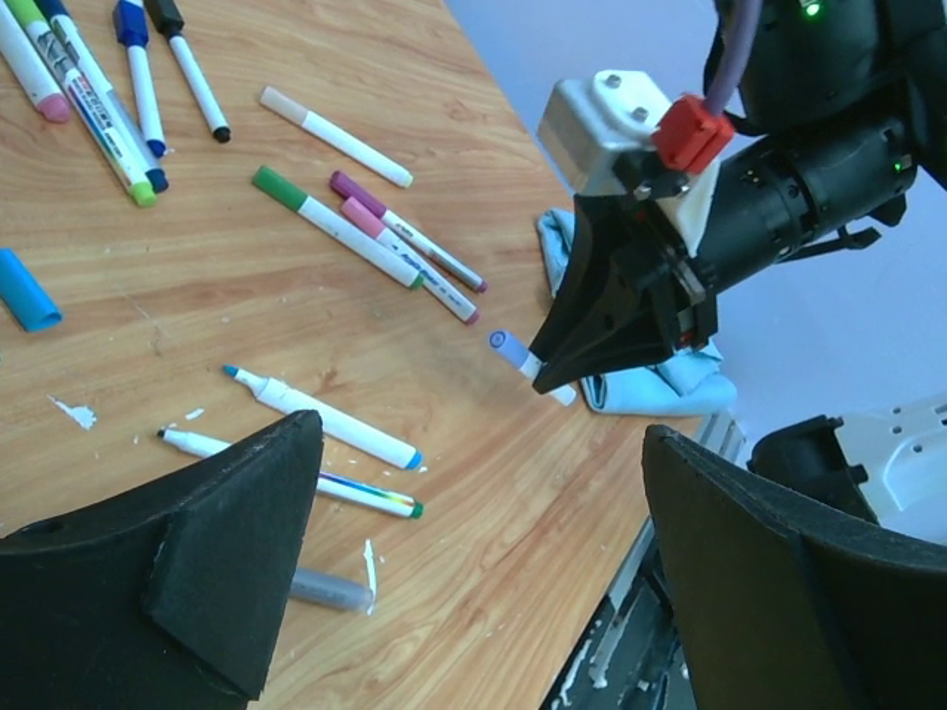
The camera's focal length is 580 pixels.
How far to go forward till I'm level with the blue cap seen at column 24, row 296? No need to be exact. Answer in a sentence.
In the pointing direction, the distance still to close between the jaws and the blue cap seen at column 24, row 296 is 7 cm.
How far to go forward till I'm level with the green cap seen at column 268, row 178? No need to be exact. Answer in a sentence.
In the pointing direction, the distance still to close between the jaws and the green cap seen at column 268, row 178 is 21 cm.
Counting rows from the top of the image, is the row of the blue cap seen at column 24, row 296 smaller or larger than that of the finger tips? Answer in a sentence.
The row number is smaller for the blue cap seen at column 24, row 296.
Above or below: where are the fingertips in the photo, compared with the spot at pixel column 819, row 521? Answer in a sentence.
In the photo, the fingertips are above the spot at pixel column 819, row 521.
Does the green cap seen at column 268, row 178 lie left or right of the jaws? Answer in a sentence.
In the photo, the green cap seen at column 268, row 178 is found to the left of the gripper.
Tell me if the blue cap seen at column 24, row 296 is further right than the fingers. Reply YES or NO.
NO.
